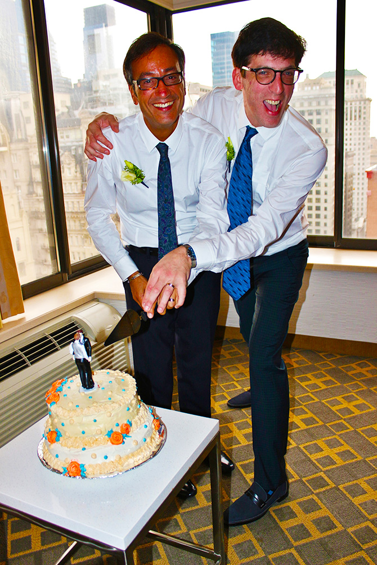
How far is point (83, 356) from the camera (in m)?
1.248
